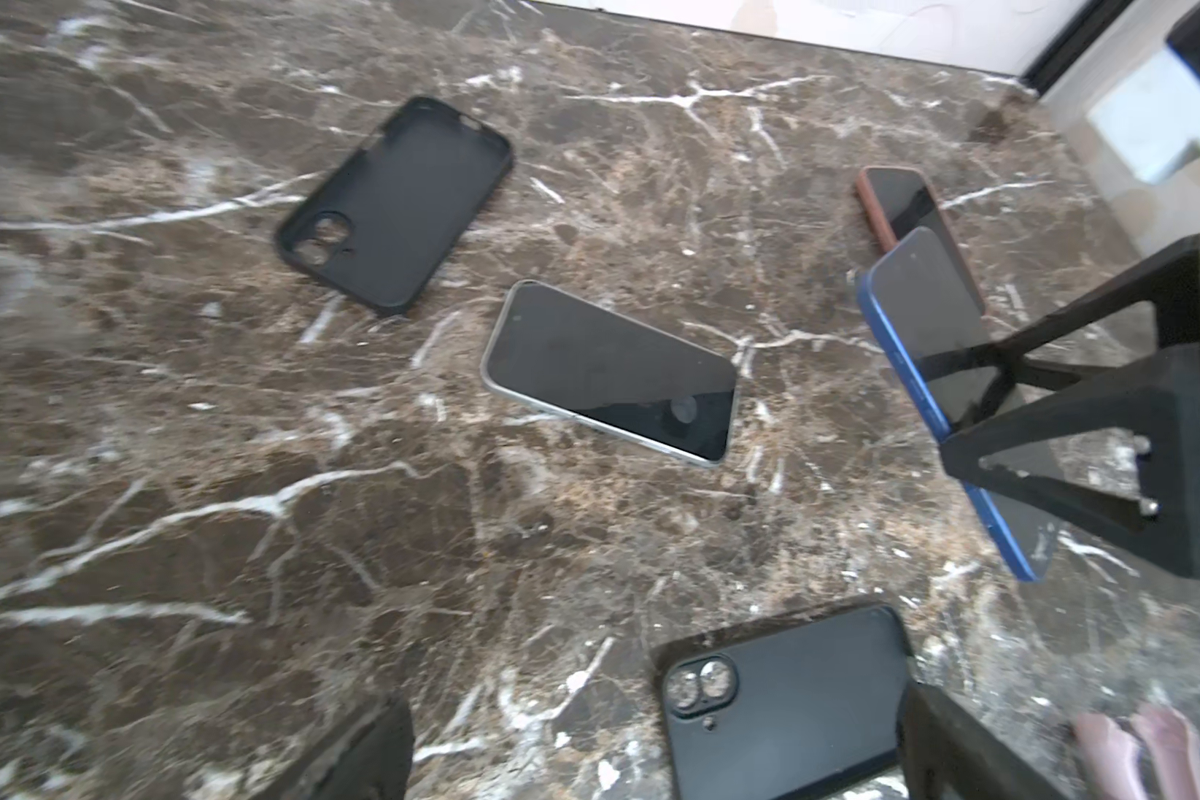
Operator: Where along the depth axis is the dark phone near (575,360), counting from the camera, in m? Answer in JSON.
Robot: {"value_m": 0.280}
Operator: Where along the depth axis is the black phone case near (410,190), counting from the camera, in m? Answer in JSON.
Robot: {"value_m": 0.297}
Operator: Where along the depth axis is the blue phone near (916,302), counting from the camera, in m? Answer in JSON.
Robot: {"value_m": 0.206}
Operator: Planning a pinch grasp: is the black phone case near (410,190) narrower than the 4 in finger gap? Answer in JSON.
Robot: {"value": true}
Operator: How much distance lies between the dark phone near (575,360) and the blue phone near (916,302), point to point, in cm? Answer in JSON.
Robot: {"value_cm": 17.2}
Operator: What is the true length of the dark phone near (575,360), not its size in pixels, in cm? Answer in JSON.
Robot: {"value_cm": 14.4}
